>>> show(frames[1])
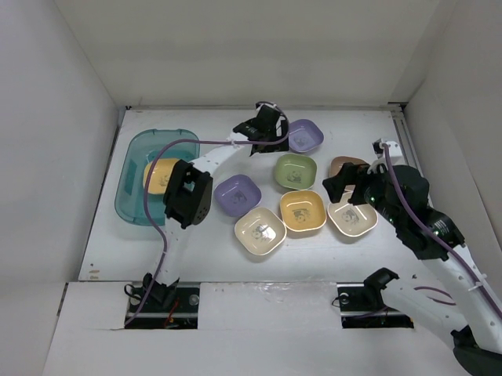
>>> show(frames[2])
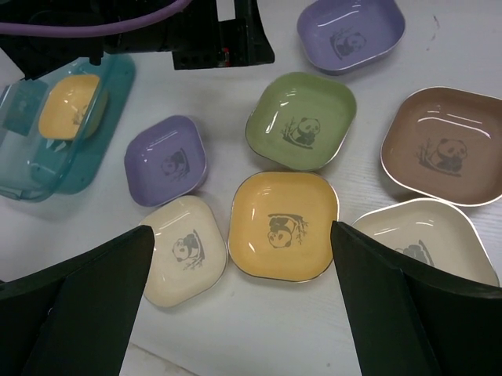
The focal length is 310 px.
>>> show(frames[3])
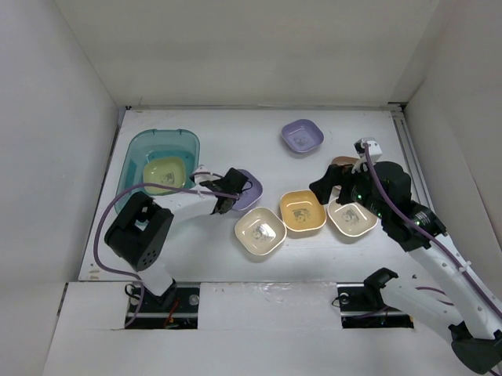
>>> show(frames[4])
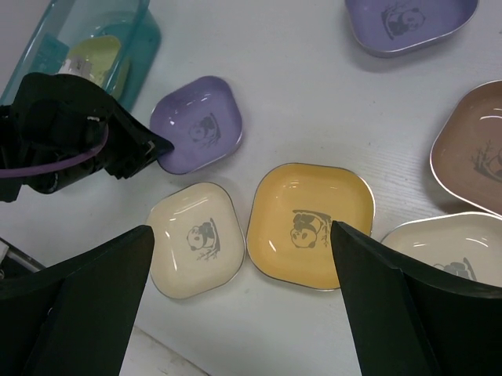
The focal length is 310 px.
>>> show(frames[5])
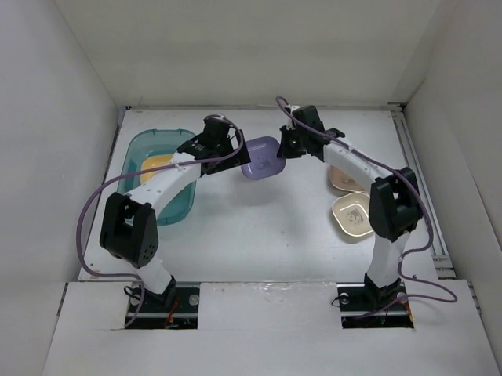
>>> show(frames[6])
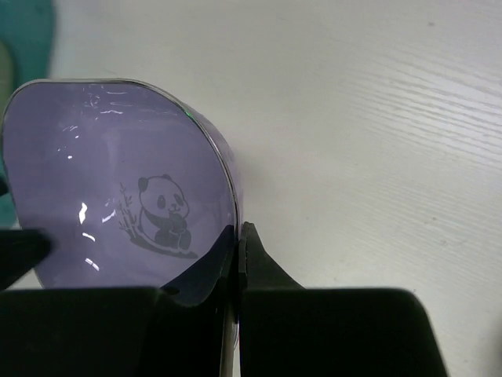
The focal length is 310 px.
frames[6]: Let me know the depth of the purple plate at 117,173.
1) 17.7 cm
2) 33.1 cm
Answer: 1
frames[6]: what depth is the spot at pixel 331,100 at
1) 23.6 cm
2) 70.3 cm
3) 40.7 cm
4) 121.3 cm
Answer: 1
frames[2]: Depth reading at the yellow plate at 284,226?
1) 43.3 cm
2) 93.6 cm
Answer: 1
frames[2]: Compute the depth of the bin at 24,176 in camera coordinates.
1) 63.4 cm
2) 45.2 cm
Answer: 1
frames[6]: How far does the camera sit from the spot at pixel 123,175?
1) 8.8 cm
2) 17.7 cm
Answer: 2
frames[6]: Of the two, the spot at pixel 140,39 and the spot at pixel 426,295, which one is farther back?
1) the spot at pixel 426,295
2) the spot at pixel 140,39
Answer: 2
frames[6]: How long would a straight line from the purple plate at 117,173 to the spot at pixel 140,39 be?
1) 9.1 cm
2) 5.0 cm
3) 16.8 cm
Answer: 3
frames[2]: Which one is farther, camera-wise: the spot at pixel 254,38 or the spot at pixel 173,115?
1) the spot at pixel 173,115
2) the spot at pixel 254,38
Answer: 1
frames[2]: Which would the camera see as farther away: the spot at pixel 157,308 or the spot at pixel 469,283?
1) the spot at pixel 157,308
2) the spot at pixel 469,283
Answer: 1
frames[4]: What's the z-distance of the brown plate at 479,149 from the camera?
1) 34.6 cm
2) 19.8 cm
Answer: 1
